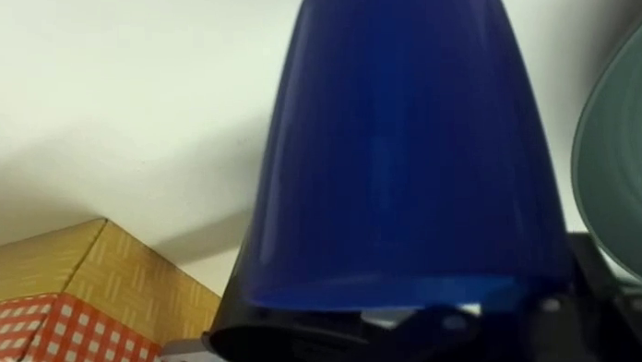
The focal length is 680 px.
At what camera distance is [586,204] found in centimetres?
28.0

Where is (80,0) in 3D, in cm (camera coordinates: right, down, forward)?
(-9.2, -7.0, 28.5)

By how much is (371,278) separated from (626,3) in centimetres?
16.4

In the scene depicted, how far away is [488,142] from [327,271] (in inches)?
1.69

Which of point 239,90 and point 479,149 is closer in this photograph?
point 479,149

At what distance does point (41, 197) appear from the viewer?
416 millimetres

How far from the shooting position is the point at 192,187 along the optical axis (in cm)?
37.9

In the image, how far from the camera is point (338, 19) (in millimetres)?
159

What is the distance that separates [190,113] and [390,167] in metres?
0.210

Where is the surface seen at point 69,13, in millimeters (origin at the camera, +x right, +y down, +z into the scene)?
(-98, -67, 292)

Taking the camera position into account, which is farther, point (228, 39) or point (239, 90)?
point (239, 90)

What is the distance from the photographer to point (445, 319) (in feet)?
0.386

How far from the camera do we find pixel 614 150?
27.1 centimetres

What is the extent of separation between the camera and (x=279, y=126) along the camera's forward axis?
6.26 inches

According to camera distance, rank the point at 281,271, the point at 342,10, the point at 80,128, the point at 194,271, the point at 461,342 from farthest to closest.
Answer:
the point at 194,271 → the point at 80,128 → the point at 342,10 → the point at 281,271 → the point at 461,342

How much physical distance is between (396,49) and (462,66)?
0.015 metres

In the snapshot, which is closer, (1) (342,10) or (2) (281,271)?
(2) (281,271)

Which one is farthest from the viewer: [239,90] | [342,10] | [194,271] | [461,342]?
[194,271]

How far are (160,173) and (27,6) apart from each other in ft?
0.354

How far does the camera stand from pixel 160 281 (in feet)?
1.455

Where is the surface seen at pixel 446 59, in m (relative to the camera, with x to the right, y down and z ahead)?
(0.028, -0.027, 0.147)

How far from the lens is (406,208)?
5.07 inches

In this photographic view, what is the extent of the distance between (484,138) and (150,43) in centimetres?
19.4
